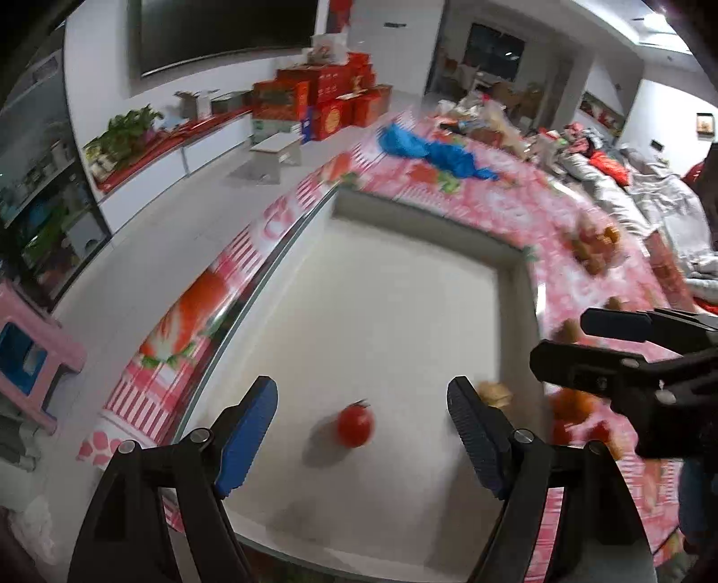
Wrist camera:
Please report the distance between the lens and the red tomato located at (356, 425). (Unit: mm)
143 millimeters.
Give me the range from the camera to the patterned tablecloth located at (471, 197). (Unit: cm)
36.8 centimeters.
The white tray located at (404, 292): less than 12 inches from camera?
Yes.
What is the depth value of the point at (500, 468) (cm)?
6.2 centimeters.
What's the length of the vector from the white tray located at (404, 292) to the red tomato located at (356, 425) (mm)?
124 millimeters.
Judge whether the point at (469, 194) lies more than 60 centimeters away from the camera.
No.
